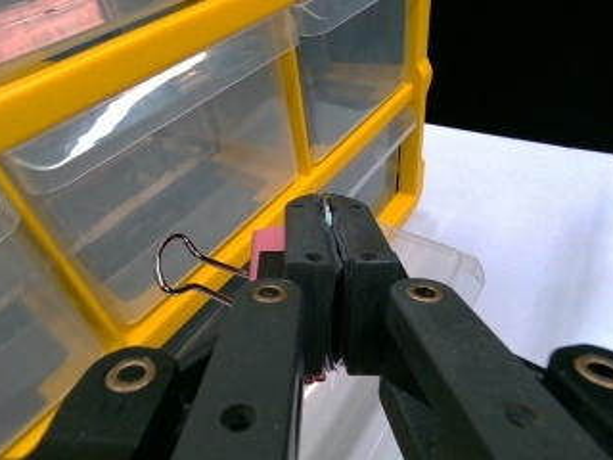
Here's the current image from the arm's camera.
Input: What's the straight distance from the yellow organizer seen at (x=6, y=135) over to the pink binder clip seen at (x=263, y=238)? Reply in plain English.
Output: Roughly 0.069 m.
Input: Work out whether the spot at pixel (x=299, y=363) or the spot at pixel (x=35, y=414) is the more distant one. Reply in plain English.
Output: I think the spot at pixel (x=35, y=414).
Input: Next: the yellow organizer seen at (x=6, y=135) or the spot at pixel (x=589, y=192), which is closer to the camera? Reply in plain English.
Output: I'd say the yellow organizer seen at (x=6, y=135).
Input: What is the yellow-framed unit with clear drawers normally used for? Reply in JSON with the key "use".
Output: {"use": "storing and sorting small items"}
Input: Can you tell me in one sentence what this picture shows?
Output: A black gripper is in front of a yellow-framed organizer with clear plastic drawers, with a pink binder clip at its jaws and a white surface behind.
Input: what is distance of the pink binder clip seen at (x=263, y=238) to the camera
Reply in plain English.
Output: It's about 0.121 m away.
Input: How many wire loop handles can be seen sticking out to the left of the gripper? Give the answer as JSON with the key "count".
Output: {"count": 1}
